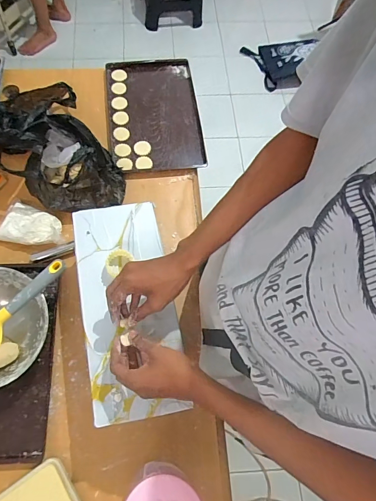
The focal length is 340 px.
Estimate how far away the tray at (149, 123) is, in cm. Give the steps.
Opposite edges: (155, 60), (155, 172)
True size ≈ 30.4 cm
Size in pixels = 172 - 60 = 112 px
Distance from the camera = focal length * true size / size in pixels = 340 * 30.4 / 112 = 92.3 cm
